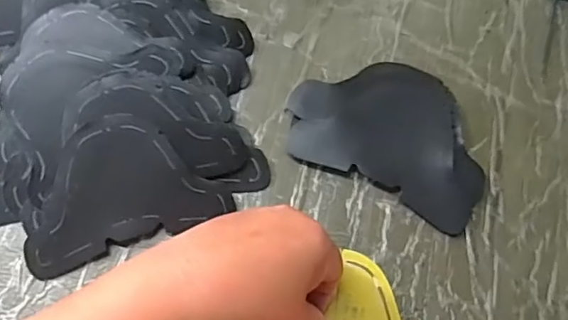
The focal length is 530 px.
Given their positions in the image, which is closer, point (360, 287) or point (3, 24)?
point (360, 287)

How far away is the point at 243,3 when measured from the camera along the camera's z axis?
43.1 centimetres

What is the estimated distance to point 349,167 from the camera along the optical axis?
1.232 ft

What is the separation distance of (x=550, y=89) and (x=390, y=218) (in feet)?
0.555

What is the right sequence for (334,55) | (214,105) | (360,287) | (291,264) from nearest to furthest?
1. (291,264)
2. (360,287)
3. (214,105)
4. (334,55)

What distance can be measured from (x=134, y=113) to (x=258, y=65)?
0.107 m

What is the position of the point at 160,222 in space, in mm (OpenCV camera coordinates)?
(-82, 41, 349)

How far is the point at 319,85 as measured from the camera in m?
0.393

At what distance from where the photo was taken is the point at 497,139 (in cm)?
39.4

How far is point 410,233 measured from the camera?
364 millimetres

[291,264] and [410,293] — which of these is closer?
[291,264]

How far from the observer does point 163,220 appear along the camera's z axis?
0.350m

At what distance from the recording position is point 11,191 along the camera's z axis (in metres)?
0.351

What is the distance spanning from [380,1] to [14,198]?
314 mm

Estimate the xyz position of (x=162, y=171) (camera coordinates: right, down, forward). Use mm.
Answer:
(-81, 7, 350)

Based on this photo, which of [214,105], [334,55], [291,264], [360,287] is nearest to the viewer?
[291,264]

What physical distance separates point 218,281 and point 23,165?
181 millimetres

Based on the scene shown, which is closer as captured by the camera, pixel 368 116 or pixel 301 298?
pixel 301 298

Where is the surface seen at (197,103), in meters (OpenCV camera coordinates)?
(-0.061, -0.040, 0.370)

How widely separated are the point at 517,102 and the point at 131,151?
28.9cm

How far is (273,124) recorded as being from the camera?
0.391 m

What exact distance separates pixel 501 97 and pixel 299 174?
17.0 cm

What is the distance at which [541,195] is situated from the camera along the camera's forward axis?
378mm
